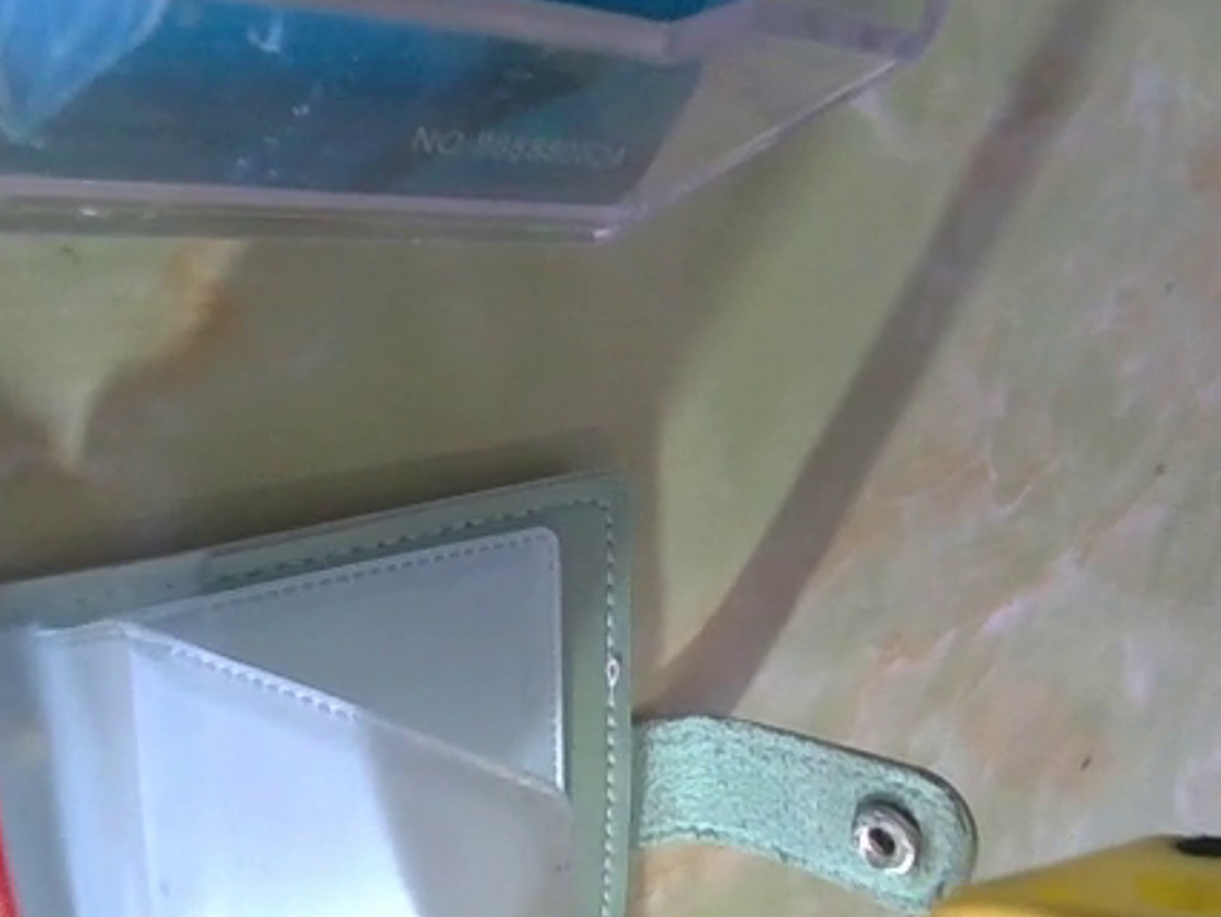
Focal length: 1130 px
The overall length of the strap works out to 5 centimetres.
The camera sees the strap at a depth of 16 centimetres.
